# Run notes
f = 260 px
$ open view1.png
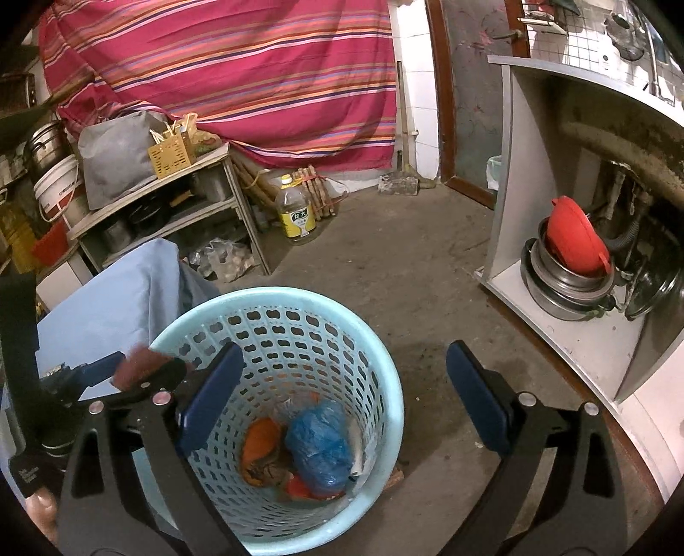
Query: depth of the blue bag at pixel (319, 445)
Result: ~9.7 inches
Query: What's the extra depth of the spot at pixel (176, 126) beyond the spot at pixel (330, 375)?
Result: ~16.8 inches
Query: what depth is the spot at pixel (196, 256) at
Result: ~41.3 inches
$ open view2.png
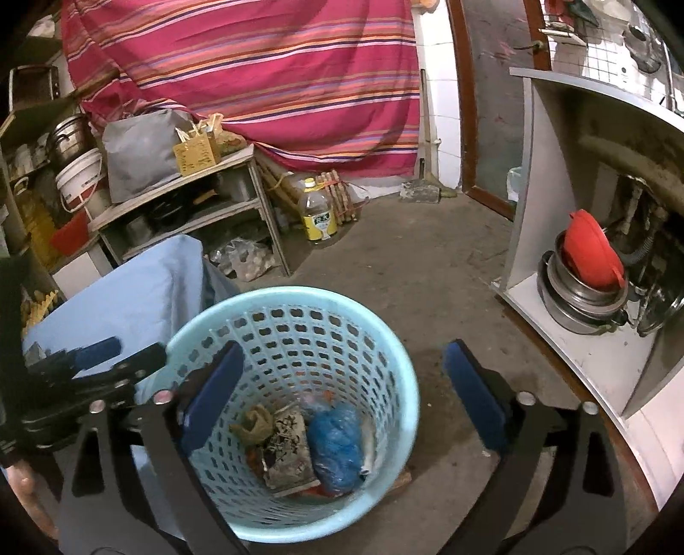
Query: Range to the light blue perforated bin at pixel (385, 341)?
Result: ~8.6 inches
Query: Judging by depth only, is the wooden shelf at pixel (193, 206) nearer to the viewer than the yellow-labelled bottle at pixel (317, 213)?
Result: Yep
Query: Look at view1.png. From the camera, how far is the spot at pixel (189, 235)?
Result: ~42.4 inches
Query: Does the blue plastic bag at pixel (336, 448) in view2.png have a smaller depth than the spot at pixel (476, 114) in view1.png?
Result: Yep
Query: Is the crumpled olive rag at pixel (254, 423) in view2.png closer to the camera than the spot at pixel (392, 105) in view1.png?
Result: Yep
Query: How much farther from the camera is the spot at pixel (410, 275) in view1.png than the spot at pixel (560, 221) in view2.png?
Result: 15.3 inches
